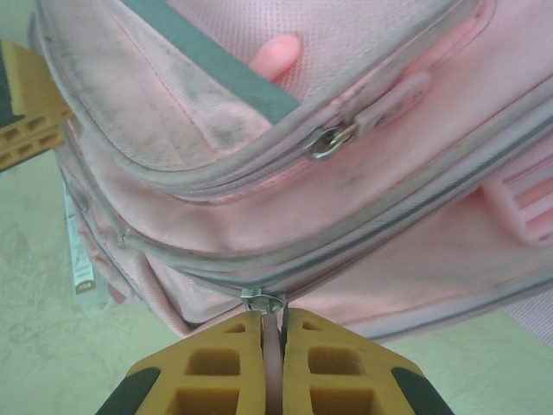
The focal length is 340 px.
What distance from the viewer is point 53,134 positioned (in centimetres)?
18.0

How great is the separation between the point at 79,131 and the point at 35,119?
2.0cm

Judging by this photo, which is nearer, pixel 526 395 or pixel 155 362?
pixel 155 362

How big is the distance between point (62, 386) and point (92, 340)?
5.8cm

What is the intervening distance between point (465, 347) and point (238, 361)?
160mm

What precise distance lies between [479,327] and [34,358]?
1.261 feet

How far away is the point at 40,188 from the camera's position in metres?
0.355

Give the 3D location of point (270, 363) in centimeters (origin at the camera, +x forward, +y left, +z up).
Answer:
(7.1, 0.1, -3.3)

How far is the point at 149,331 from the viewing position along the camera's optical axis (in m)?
0.272

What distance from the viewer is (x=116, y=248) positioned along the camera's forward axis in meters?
0.176

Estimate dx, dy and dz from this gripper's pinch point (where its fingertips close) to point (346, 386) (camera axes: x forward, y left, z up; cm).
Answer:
(-3.5, -1.2, 0.3)

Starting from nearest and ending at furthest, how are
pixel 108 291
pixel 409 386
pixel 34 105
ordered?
pixel 409 386, pixel 34 105, pixel 108 291

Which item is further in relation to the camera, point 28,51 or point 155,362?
point 28,51

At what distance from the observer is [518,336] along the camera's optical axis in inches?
6.67

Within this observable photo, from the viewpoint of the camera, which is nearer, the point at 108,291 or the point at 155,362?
the point at 155,362

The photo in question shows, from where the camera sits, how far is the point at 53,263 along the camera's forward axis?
332mm

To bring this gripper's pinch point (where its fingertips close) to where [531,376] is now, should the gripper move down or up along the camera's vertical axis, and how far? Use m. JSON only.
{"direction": "down", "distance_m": 0.051}

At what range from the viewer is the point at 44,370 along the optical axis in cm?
32.1

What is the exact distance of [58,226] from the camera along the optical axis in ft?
1.100

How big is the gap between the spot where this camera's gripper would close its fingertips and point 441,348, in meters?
0.135

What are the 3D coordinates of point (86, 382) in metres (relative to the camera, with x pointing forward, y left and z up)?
(0.296, 0.165, -0.155)

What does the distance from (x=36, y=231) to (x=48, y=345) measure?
11.4cm

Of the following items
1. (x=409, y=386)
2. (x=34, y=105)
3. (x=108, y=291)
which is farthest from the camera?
(x=108, y=291)

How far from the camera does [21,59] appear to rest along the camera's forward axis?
15.3 centimetres

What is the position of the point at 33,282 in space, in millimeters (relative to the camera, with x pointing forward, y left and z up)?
(342, 245, -78)

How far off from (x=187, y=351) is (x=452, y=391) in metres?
0.173

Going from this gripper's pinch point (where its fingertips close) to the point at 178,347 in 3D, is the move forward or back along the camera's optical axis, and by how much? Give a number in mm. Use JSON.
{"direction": "back", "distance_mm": 23}
